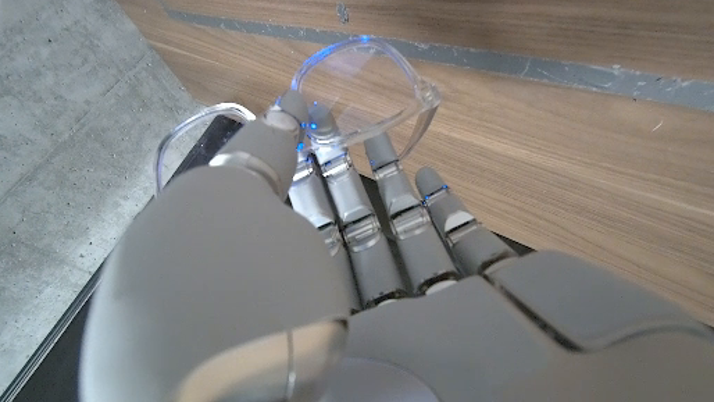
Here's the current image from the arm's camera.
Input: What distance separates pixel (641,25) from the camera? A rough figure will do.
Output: 21 centimeters
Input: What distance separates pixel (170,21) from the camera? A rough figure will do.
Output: 58 centimeters
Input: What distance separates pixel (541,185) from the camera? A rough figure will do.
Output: 36 centimeters
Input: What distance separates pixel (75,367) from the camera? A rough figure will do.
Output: 56 centimeters
